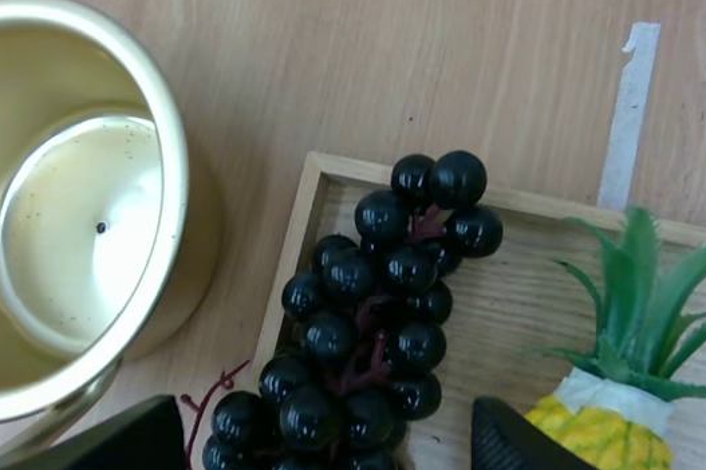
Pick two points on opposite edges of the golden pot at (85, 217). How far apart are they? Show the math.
True size ~ 15.1 cm
Edge pixels: (87, 7), (87, 409)
Size in pixels = 409 - 7 = 402 px
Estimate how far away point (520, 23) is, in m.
0.236
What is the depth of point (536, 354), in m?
0.213
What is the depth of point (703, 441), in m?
0.199
